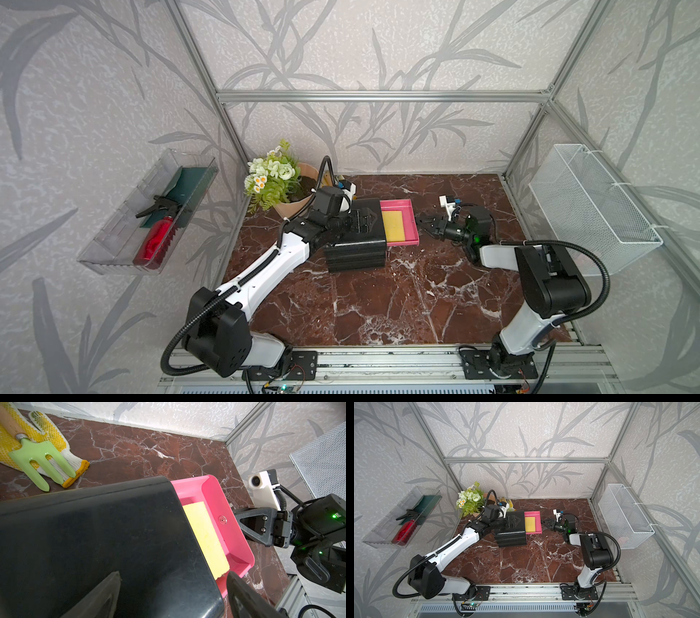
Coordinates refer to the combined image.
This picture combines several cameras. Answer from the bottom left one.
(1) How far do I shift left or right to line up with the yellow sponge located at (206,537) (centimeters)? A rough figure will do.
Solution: 6 centimeters to the right
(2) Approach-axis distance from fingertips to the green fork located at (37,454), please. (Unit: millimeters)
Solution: Approximately 204 millimeters
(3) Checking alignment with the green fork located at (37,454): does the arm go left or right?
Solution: Left
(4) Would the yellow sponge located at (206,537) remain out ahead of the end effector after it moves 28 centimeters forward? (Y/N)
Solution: N
